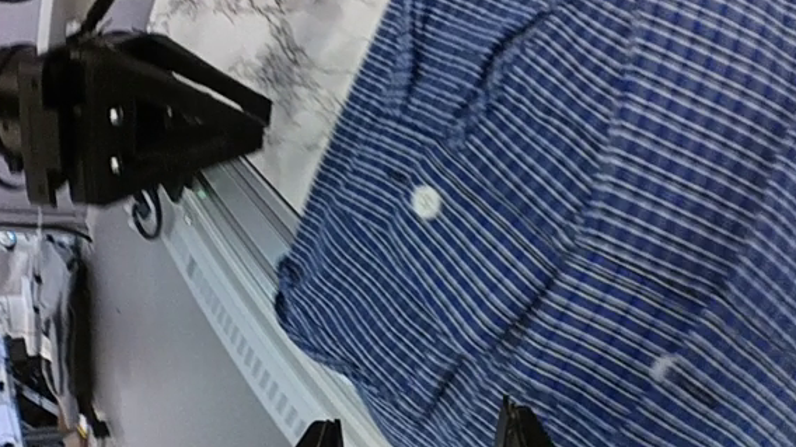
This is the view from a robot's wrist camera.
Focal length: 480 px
- Would the blue shirt near (586, 203) be too far away for the gripper fingertips to reach if they can move at most 51 mm in a straight line? (yes/no)
- yes
- With a forward move of 40 mm, do the fingertips end up short of where they'd be level with the white button near (423, 199)? (yes/no)
- yes
- Horizontal direction for moving the white button near (423, 199) to the blue shirt near (586, 203)? (left/right)
- right
